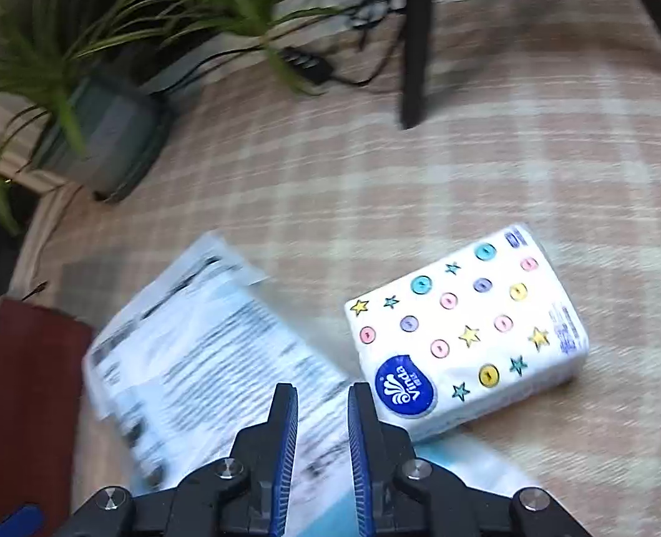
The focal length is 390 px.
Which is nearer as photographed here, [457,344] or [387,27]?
[457,344]

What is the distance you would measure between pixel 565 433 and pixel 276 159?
22.2 centimetres

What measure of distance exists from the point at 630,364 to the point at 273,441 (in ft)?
0.40

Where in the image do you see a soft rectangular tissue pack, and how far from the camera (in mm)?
(470, 330), 111 mm

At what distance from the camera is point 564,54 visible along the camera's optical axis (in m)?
0.16

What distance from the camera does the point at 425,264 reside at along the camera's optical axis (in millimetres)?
163

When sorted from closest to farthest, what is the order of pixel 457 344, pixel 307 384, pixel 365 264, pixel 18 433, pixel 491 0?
pixel 457 344 < pixel 307 384 < pixel 365 264 < pixel 491 0 < pixel 18 433

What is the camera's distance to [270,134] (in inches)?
10.27

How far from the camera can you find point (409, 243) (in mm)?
171

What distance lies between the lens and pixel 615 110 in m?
0.13

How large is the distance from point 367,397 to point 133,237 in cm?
30.0

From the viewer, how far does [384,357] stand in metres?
0.12

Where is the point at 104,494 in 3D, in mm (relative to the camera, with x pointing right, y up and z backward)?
(-48, -47, -60)

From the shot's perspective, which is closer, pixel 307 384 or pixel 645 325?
pixel 645 325

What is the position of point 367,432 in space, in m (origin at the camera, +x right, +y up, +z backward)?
(0.009, -0.041, -0.091)

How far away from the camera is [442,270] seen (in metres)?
0.12

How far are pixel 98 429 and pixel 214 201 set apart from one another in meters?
0.21

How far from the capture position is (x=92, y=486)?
240 millimetres
